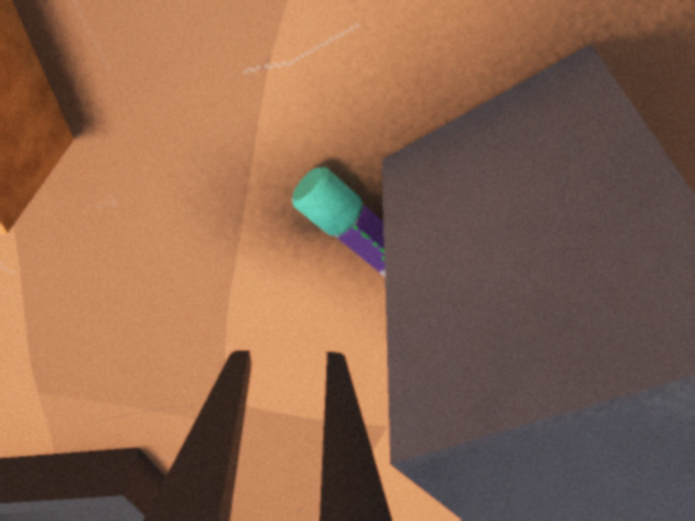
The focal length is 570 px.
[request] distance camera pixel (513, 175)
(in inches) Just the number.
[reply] 3.5
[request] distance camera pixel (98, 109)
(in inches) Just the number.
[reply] 4.4
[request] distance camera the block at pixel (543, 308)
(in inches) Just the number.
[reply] 2.8
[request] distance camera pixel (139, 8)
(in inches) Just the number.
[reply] 3.9
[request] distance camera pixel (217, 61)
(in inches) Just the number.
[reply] 4.1
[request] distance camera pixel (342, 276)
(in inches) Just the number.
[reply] 5.6
